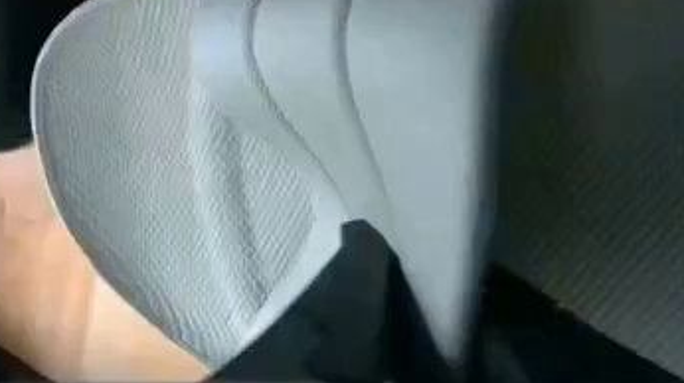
Comparing point (x=657, y=273) and point (x=89, y=305), the smaller distance from the camera belongs to point (x=657, y=273).
The distance from the camera to point (x=467, y=178) comes out to 3.2 in.
In this image, the depth of point (x=633, y=93) is roughly 4.5 in.
Comparing point (x=325, y=324) with point (x=141, y=143), the nearer to the camera is point (x=325, y=324).
As the crow flies, point (x=141, y=143) to point (x=89, y=305) is 3.1 in.
The vector from point (x=325, y=324) to point (x=165, y=123) has a length of 3.9 in.
The direct distance between point (x=467, y=178) and point (x=633, y=93) works out to 2.1 in.
The depth of point (x=165, y=123) is 6.1 in.
